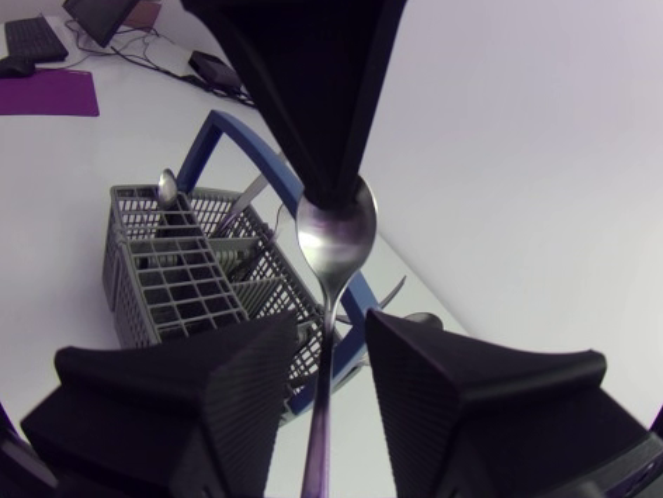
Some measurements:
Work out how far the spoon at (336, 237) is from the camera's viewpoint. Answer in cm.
11.0 cm.

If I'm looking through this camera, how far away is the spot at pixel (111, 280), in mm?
243 mm.

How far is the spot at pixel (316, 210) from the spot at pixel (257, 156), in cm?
10.5 cm.

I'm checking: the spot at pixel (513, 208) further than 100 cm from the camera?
No.

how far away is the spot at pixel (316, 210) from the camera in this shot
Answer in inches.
4.3 in.

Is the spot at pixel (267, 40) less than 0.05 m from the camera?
No.

